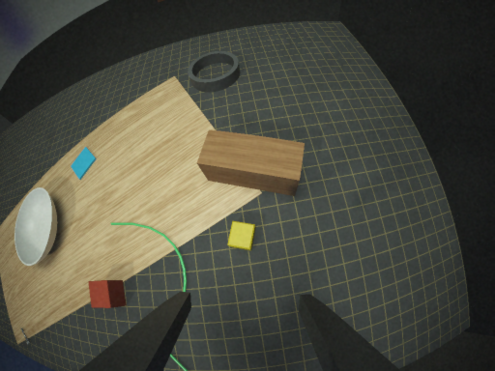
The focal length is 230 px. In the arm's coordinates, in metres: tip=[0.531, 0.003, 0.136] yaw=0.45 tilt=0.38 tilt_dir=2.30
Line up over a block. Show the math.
Block: at (242, 236)
Where the gripper would land: (256, 288)
Offset right in the picture ≈ -0.016 m
Offset up in the picture ≈ 0.060 m
Picture right, in the arm's axes = (cos(yaw), sin(yaw)) = (cos(0.45), sin(0.45)) = (0.900, 0.435)
Picture up, in the arm's axes = (-sin(yaw), cos(yaw)) = (-0.435, 0.900)
Move = offset right * picture right + offset up * picture up = -0.016 * (0.900, 0.435) + 0.060 * (-0.435, 0.900) = (-0.041, 0.047) m
New position = tip + move = (0.531, 0.003) + (-0.041, 0.047) = (0.490, 0.050) m
Distance to move = sqrt((-0.041)^2 + 0.047^2) = 0.062 m
Lined up before moving (within 0.02 m)? 0.062 >= 0.02, so no
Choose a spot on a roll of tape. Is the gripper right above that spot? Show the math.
Roll of tape: at (218, 82)
Where the gripper would land: (256, 288)
Offset right in the picture ≈ -0.063 m
Offset up in the picture ≈ 0.304 m
Picture right, in the arm's axes = (cos(yaw), sin(yaw)) = (cos(0.45), sin(0.45)) = (0.900, 0.435)
Picture up, in the arm's axes = (-sin(yaw), cos(yaw)) = (-0.435, 0.900)
Move = offset right * picture right + offset up * picture up = -0.063 * (0.900, 0.435) + 0.304 * (-0.435, 0.900) = (-0.189, 0.246) m
New position = tip + move = (0.531, 0.003) + (-0.189, 0.246) = (0.342, 0.249) m
Distance to move = sqrt((-0.189)^2 + 0.246^2) = 0.310 m
Lined up (within 0.02 m)? 0.310 >= 0.02, so no
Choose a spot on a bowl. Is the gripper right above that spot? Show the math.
Bowl: at (35, 227)
Where the gripper would land: (256, 288)
Offset right in the picture ≈ -0.428 m
Offset up in the picture ≈ 0.046 m
Picture right, in the arm's axes = (cos(yaw), sin(yaw)) = (cos(0.45), sin(0.45)) = (0.900, 0.435)
Picture up, in the arm's axes = (-sin(yaw), cos(yaw)) = (-0.435, 0.900)
Move = offset right * picture right + offset up * picture up = -0.428 * (0.900, 0.435) + 0.046 * (-0.435, 0.900) = (-0.405, -0.145) m
New position = tip + move = (0.531, 0.003) + (-0.405, -0.145) = (0.126, -0.142) m
Distance to move = sqrt((-0.405)^2 + (-0.145)^2) = 0.430 m
Lined up (within 0.02 m)? 0.430 >= 0.02, so no
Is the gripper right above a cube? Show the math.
Cube: at (106, 294)
Where the gripper would land: (256, 288)
Offset right in the picture ≈ -0.179 m
Offset up in the picture ≈ -0.027 m
Picture right, in the arm's axes = (cos(yaw), sin(yaw)) = (cos(0.45), sin(0.45)) = (0.900, 0.435)
Picture up, in the arm's axes = (-sin(yaw), cos(yaw)) = (-0.435, 0.900)
Move = offset right * picture right + offset up * picture up = -0.179 * (0.900, 0.435) + (-0.027) * (-0.435, 0.900) = (-0.149, -0.102) m
New position = tip + move = (0.531, 0.003) + (-0.149, -0.102) = (0.382, -0.099) m
Distance to move = sqrt((-0.149)^2 + (-0.102)^2) = 0.181 m
Lined up (within 0.02 m)? 0.181 >= 0.02, so no
